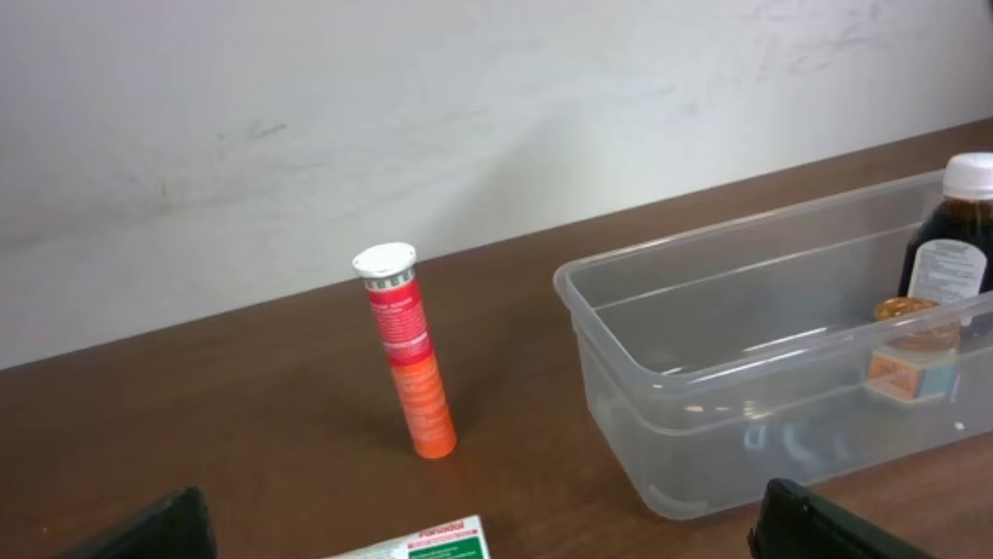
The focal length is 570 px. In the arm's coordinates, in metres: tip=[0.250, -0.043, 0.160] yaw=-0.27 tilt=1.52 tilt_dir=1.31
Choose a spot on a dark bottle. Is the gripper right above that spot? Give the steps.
Dark bottle: pixel (960, 257)
Where the gripper would land: below the picture
Error right in the picture ≈ 0.279 m
Error up in the picture ≈ 0.252 m
Picture right, in the arm's axes = (cos(yaw), sin(yaw)) = (cos(-0.27), sin(-0.27)) = (0.964, -0.267)
Picture up, in the arm's axes = (-sin(yaw), cos(yaw)) = (0.267, 0.964)
Move = error right · picture right + error up · picture up = 0.279 · (0.964, -0.267) + 0.252 · (0.267, 0.964) = (0.336, 0.168) m
Target = tip + move = (0.250, -0.043) + (0.336, 0.168) = (0.586, 0.125) m
Length of the move = √(0.336² + 0.168²) = 0.376 m
Lined up (within 0.02 m)? 0.376 ≥ 0.02, so no
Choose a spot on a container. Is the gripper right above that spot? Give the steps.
Container: pixel (728, 332)
Where the gripper would land: below the picture
Error right in the picture ≈ 0.142 m
Error up in the picture ≈ 0.266 m
Picture right, in the arm's axes = (cos(yaw), sin(yaw)) = (cos(-0.27), sin(-0.27)) = (0.964, -0.267)
Picture up, in the arm's axes = (-sin(yaw), cos(yaw)) = (0.267, 0.964)
Move = error right · picture right + error up · picture up = 0.142 · (0.964, -0.267) + 0.266 · (0.267, 0.964) = (0.208, 0.219) m
Target = tip + move = (0.250, -0.043) + (0.208, 0.219) = (0.458, 0.176) m
Length of the move = √(0.208² + 0.219²) = 0.302 m
Lined up (within 0.02 m)? 0.302 ≥ 0.02, so no
